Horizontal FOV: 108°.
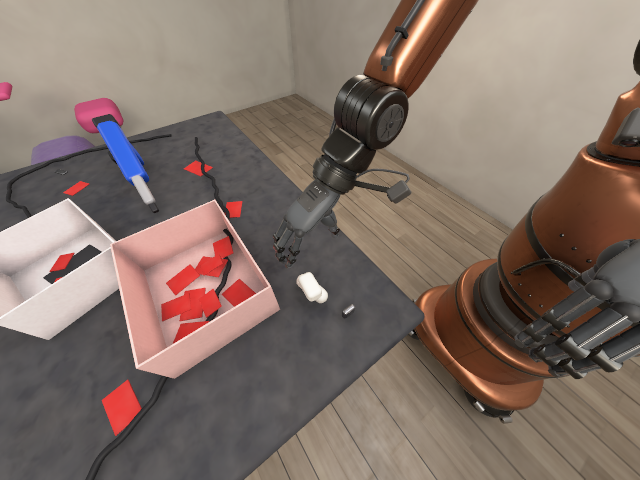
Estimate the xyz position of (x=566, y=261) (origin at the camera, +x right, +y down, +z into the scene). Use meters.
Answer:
(0.473, 0.041, 0.449)

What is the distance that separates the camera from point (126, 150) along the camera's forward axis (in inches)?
28.69

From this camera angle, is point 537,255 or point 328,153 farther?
point 537,255

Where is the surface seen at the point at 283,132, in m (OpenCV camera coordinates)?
(-0.376, -1.108, 2.413)

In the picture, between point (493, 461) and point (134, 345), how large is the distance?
1.30 m

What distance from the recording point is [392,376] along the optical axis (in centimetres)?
108.5

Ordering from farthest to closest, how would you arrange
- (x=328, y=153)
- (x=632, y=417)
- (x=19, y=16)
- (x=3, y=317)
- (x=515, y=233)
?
(x=19, y=16) > (x=632, y=417) > (x=515, y=233) > (x=3, y=317) > (x=328, y=153)

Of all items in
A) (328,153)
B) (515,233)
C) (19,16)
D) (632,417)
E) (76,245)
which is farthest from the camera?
(19,16)

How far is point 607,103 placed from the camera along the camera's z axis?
1024 mm

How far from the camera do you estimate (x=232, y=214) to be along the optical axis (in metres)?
0.73

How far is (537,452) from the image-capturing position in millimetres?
922

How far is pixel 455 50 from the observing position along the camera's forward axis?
138.6cm

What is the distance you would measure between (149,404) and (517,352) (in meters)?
0.93

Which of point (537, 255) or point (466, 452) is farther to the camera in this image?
point (466, 452)

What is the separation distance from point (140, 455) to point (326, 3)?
112.46 inches

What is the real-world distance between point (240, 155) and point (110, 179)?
462 mm

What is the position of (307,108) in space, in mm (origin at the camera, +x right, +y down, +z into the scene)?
(-146, -1536, 2733)

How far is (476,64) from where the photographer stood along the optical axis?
1.34m

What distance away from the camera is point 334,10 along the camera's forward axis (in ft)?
6.36

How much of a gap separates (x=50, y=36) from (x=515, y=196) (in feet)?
11.07

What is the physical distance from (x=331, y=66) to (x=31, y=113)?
2510 millimetres

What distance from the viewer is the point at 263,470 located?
2.955 ft
